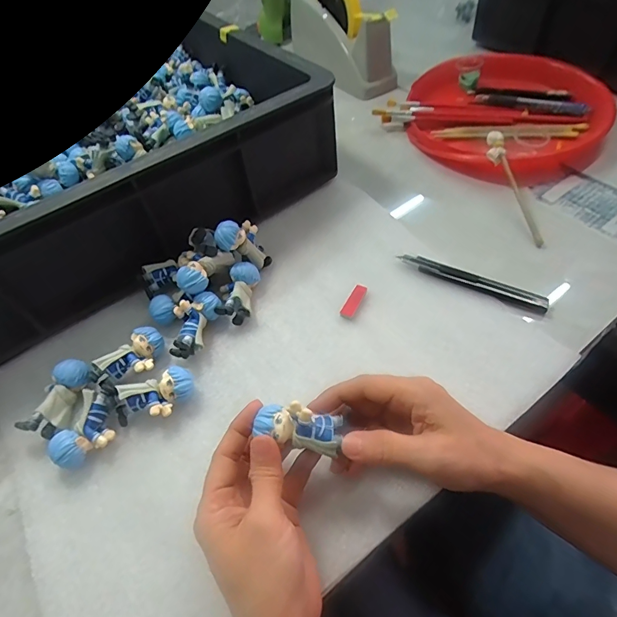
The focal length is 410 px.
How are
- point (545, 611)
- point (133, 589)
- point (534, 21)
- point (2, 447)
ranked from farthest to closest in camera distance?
1. point (534, 21)
2. point (545, 611)
3. point (2, 447)
4. point (133, 589)

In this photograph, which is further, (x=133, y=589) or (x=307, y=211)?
(x=307, y=211)

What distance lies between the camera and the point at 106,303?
16.32 inches

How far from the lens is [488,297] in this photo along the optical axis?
1.228ft

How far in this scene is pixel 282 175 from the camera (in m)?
0.449

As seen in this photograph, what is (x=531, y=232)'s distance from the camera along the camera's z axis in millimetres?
418

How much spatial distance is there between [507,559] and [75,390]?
0.445 m

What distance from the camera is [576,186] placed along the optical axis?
0.457 meters

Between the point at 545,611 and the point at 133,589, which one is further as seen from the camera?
the point at 545,611

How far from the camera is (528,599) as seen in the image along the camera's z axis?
0.399 metres

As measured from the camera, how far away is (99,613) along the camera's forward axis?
0.853 feet

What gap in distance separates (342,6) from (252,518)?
27.18 inches

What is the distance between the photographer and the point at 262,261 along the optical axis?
1.348ft

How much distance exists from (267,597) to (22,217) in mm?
321

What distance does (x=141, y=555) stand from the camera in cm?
28.0

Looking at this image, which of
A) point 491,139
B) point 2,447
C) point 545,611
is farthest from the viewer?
point 491,139

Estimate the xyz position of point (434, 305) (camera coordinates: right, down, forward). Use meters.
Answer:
(0.115, -0.003, 0.371)

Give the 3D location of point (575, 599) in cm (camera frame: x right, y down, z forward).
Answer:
(24.4, 26.5, 37.7)

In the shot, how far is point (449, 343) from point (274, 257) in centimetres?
19.2

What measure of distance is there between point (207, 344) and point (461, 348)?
0.736 ft

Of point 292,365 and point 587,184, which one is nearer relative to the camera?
point 292,365

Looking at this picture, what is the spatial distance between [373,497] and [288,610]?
0.304 feet

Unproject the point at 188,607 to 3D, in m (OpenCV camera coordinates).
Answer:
(-0.074, 0.184, 0.261)
